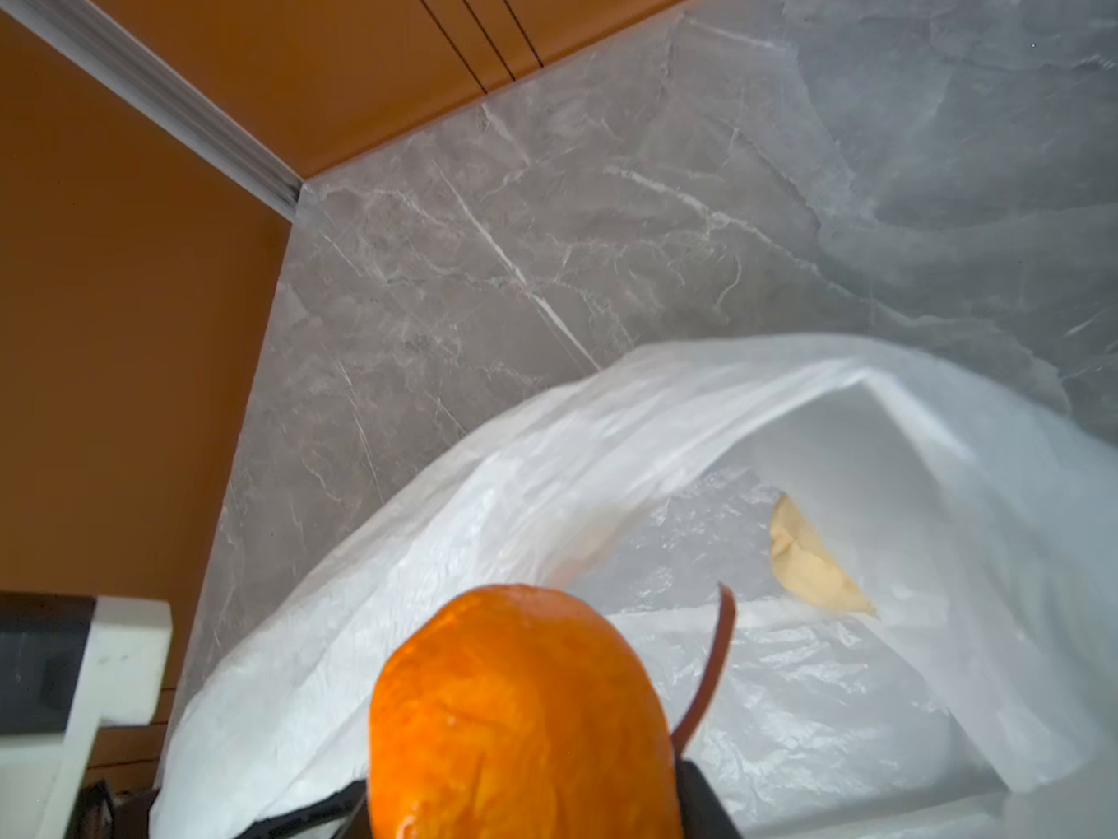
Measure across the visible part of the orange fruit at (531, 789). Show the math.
Real size ≈ 4.1 cm
Opposite edges: (370, 809), (674, 773)
Size in pixels = √((674 - 370)² + (809 - 773)²) = 306 px
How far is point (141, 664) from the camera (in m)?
0.17
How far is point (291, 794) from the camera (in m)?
0.16
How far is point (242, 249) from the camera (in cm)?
71.7
